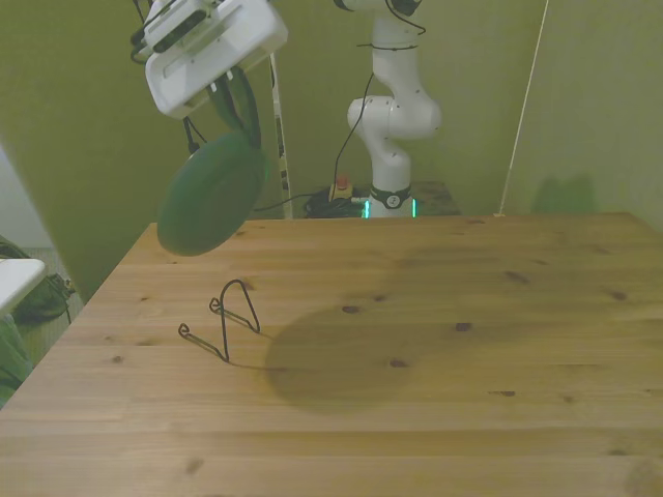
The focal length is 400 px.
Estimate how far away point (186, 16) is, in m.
0.492
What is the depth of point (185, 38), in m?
0.511
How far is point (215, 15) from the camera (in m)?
0.493
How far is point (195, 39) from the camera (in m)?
0.510
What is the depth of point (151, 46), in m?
0.520
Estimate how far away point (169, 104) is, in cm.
53.1
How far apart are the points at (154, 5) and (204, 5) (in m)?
0.063
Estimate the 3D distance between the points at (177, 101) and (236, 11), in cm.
13.6
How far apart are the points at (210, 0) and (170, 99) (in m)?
0.131
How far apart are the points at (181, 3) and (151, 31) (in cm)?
5.9
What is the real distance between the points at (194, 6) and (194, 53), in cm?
5.2
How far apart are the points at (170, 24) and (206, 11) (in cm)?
4.8
